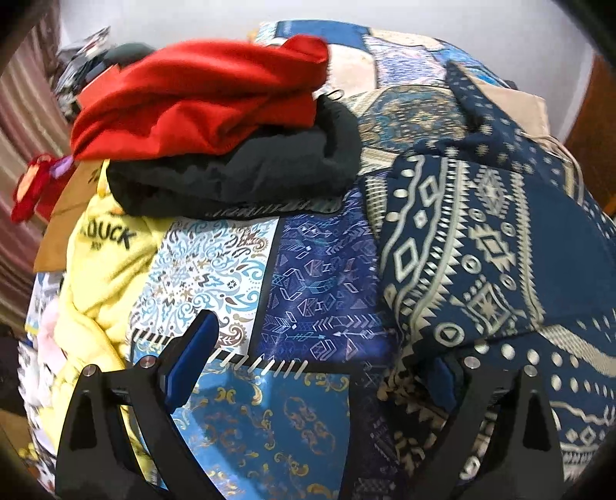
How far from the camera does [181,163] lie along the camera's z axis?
16.3 cm

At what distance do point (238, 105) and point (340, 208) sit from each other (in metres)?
0.128

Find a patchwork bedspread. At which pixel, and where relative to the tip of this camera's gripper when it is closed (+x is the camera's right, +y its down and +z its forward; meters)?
[316,285], offset (0.007, -0.006, 0.053)

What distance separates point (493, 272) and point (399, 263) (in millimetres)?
63

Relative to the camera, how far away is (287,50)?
0.129 m

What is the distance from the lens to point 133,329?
152 millimetres

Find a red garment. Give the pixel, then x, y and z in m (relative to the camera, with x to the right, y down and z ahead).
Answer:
(200,96), at (-0.080, -0.113, 0.136)

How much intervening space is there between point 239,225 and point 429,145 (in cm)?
19.2

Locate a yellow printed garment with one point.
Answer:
(100, 269)

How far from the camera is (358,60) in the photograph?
1.134 feet

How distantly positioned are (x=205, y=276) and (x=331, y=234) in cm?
11.5

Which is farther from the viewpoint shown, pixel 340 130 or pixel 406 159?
pixel 340 130

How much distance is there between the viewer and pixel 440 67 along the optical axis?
33.7cm

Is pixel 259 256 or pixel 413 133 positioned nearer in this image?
pixel 259 256

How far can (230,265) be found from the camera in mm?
192

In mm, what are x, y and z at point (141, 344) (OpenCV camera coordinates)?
(-134, 77, 144)

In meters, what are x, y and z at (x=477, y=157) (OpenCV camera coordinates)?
(0.144, -0.077, 0.152)

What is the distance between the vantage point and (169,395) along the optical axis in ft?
0.186

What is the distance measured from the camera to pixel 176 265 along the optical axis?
0.636ft

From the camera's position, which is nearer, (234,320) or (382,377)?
(382,377)
